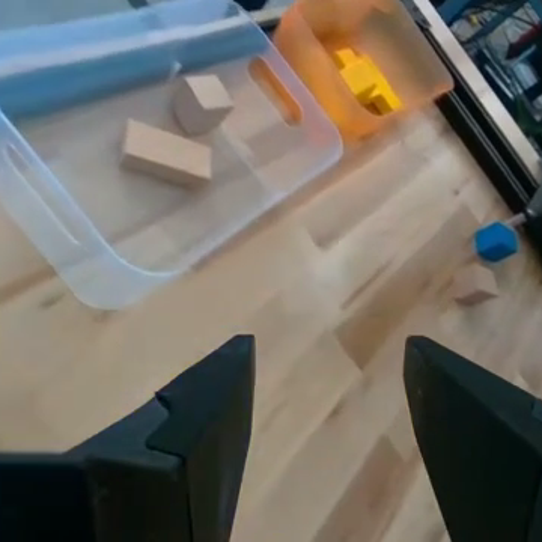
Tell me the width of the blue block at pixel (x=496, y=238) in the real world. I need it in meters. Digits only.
0.04
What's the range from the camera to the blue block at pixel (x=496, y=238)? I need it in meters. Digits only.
0.52
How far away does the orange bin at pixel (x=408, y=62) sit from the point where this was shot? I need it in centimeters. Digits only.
53
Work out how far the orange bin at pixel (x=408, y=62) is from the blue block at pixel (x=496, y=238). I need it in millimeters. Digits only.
214
